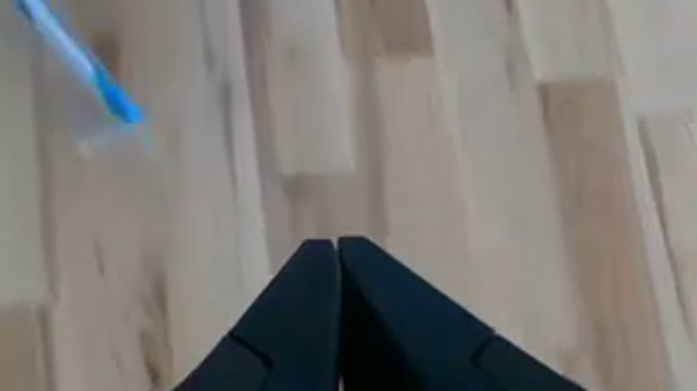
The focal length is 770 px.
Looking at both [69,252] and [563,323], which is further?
[563,323]

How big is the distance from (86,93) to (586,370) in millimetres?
246

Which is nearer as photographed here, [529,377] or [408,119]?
[529,377]

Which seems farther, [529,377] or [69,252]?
[69,252]

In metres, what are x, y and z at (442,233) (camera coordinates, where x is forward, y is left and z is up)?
(0.342, -0.040, -0.016)

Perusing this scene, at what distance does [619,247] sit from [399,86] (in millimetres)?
120

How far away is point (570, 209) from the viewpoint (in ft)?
1.159

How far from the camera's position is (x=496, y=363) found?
0.232 ft

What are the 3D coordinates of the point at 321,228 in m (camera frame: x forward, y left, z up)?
(0.334, 0.013, -0.014)

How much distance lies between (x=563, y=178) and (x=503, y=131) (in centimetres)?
3.3

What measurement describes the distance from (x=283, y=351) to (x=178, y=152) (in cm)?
27.1

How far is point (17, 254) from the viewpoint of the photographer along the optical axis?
313 mm

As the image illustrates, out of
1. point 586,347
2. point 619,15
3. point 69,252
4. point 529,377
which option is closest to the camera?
point 529,377

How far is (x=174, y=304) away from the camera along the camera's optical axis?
12.58 inches

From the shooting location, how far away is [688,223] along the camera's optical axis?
1.183 feet

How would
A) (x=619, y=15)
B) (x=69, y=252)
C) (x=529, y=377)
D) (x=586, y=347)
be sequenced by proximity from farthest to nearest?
(x=619, y=15) → (x=586, y=347) → (x=69, y=252) → (x=529, y=377)

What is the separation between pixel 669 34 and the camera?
377 mm

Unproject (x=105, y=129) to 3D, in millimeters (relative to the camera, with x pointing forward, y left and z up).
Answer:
(328, 107, 29)

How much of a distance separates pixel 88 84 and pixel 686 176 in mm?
273

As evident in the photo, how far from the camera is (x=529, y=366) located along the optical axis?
0.233 ft

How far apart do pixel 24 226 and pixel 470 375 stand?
0.944ft

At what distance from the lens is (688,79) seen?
0.374 m

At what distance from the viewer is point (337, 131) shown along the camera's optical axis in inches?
13.53
